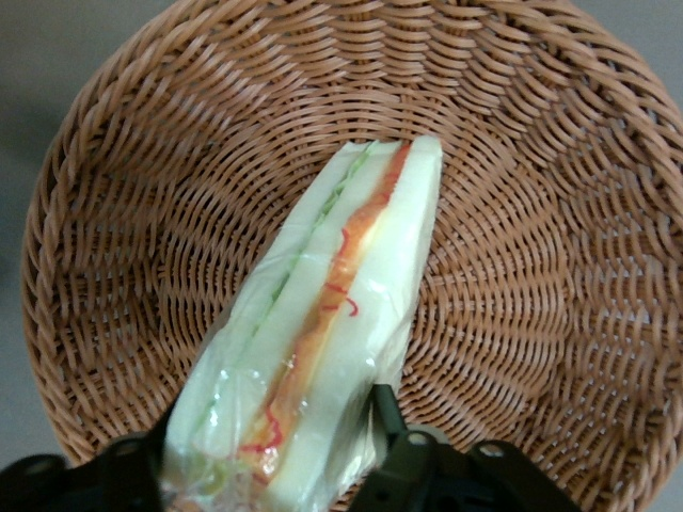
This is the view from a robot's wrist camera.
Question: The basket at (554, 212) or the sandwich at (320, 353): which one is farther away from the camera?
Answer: The basket.

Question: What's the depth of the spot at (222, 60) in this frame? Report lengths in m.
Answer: ~0.174 metres.

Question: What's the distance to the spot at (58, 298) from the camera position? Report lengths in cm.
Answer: ~18.4 centimetres.

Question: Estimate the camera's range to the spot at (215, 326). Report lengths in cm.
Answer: ~21.9 centimetres.

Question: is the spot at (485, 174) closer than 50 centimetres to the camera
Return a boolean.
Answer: True

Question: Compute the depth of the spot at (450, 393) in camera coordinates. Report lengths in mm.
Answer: ~222 millimetres.

